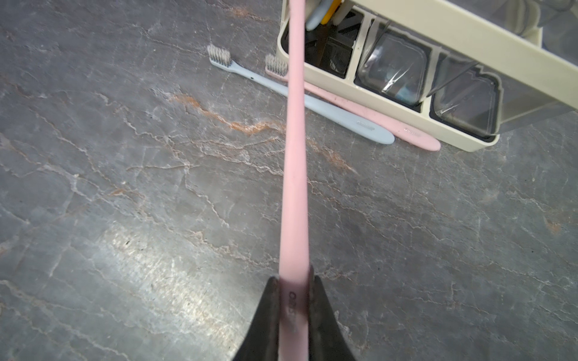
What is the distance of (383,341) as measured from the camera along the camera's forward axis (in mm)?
167

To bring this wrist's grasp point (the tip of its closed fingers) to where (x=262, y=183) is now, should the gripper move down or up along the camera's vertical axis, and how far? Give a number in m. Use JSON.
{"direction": "up", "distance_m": 0.044}

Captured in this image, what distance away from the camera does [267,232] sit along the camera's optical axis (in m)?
0.168

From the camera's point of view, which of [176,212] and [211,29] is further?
[211,29]

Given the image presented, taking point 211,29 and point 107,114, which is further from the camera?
point 211,29

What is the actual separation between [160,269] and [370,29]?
10.60 inches

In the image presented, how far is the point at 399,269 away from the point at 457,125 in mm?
139

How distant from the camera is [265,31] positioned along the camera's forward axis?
20.1 centimetres

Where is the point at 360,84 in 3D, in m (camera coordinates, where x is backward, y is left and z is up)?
(-0.187, -0.064, 0.079)

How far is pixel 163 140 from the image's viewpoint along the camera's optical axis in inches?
6.66

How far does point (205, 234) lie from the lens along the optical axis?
161 millimetres

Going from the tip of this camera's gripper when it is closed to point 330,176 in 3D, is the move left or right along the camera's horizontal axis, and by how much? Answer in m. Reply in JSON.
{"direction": "right", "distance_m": 0.036}

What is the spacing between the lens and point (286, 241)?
8.1cm

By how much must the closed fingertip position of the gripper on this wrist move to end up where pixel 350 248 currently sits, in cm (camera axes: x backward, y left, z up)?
(-8.1, -5.2, -0.8)

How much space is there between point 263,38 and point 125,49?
12.3cm

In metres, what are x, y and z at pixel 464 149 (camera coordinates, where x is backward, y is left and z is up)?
(-0.208, -0.179, 0.025)

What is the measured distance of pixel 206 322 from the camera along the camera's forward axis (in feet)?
0.497

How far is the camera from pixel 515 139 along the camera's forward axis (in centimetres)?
22.4

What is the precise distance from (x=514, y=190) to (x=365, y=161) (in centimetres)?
16.7

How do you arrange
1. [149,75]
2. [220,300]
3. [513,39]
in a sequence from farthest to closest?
[149,75]
[220,300]
[513,39]

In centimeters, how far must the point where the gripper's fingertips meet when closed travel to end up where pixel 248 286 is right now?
7.9

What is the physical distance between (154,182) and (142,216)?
2.6 centimetres

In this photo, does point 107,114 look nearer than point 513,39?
No

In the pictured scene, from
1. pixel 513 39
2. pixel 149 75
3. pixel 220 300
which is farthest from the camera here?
pixel 149 75

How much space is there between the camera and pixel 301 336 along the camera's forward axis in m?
0.077

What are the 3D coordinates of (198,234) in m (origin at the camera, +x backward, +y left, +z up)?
(-0.161, 0.073, -0.044)

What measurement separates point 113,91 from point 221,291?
0.179 metres
